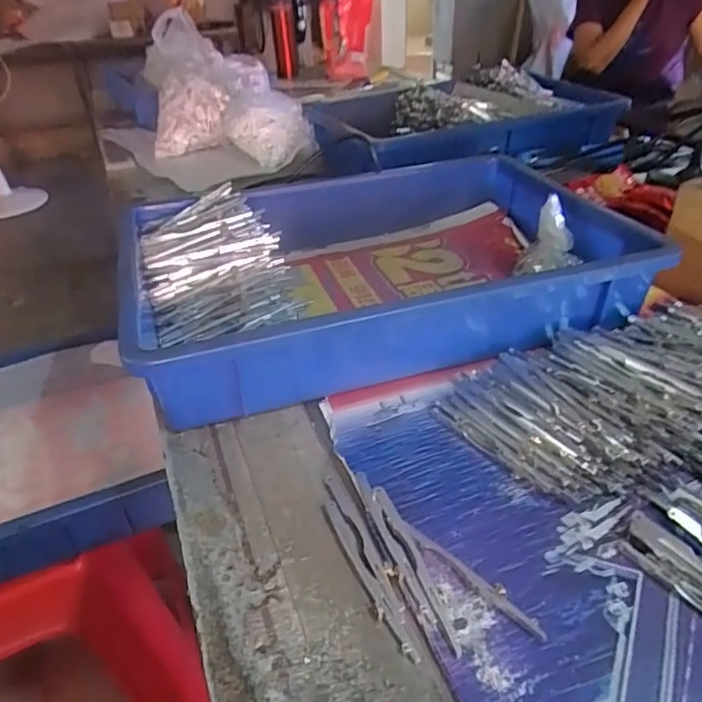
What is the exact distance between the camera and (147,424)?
0.65 m

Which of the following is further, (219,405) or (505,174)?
(505,174)

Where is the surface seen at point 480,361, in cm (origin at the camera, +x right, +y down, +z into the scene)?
(10.3, 0.9, 44.4)

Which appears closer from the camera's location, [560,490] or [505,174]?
[560,490]

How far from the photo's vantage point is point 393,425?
0.40 meters

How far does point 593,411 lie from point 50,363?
62.7 centimetres

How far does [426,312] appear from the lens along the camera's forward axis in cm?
39.4

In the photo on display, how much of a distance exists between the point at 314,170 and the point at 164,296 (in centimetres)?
29.4

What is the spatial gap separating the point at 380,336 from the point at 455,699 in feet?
0.72

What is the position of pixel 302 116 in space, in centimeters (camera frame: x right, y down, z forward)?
(-7.8, -37.9, 90.4)

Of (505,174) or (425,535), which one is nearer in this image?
(425,535)

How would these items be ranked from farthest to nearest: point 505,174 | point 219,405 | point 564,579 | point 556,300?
1. point 505,174
2. point 556,300
3. point 219,405
4. point 564,579

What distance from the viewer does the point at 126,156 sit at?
996mm

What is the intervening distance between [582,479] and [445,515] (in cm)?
8.7

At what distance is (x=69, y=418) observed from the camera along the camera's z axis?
0.68 meters

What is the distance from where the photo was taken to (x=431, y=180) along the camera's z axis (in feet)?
2.16

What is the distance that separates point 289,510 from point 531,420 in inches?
6.57

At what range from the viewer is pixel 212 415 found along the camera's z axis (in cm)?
39.6

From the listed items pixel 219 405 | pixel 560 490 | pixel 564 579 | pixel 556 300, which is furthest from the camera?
pixel 556 300

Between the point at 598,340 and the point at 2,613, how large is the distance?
560 millimetres

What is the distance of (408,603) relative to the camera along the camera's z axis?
0.28 m

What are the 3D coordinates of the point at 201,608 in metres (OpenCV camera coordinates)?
(-0.077, 0.133, 0.290)

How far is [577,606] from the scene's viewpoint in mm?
284
